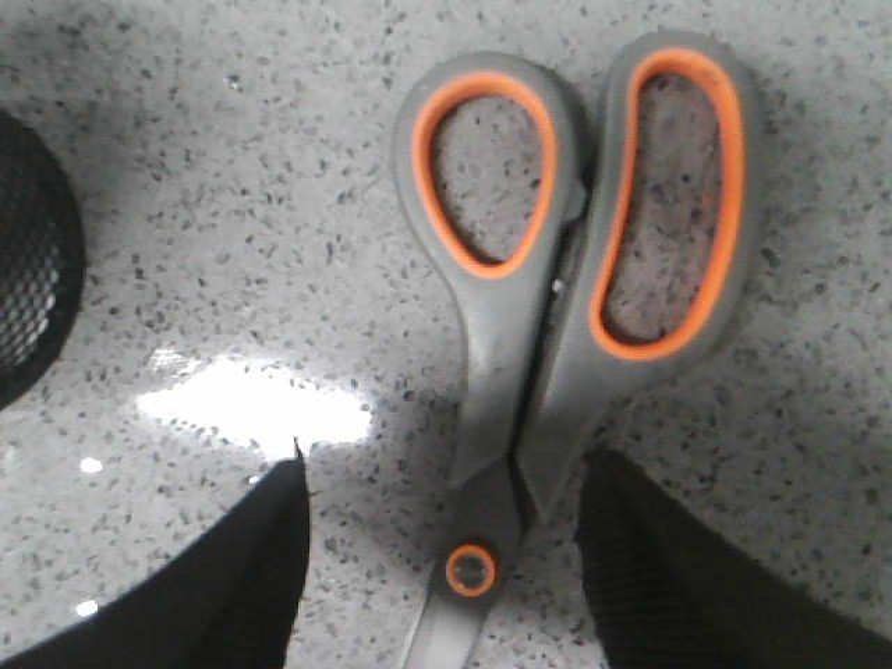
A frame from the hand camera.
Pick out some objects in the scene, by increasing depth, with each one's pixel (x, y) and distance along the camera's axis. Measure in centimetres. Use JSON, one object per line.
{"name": "gray orange scissors", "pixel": [545, 364], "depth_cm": 14.5}
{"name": "black mesh cup", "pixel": [41, 232], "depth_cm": 15.6}

